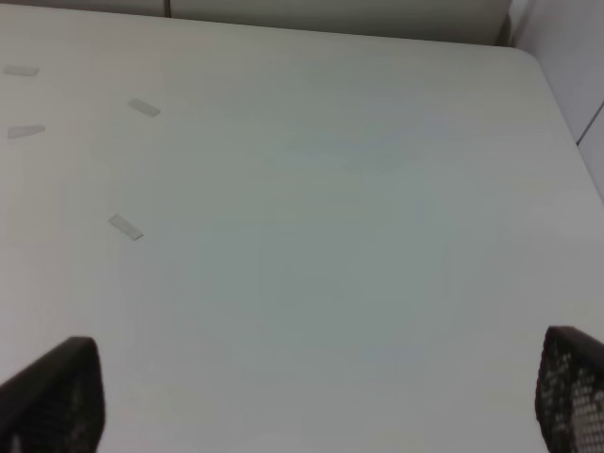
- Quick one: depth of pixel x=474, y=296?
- Approx. 44.5 centimetres.
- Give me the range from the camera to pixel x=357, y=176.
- Approx. 52.6 centimetres.
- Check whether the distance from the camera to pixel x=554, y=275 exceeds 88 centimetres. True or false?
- False.
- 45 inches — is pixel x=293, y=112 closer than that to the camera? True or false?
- True.
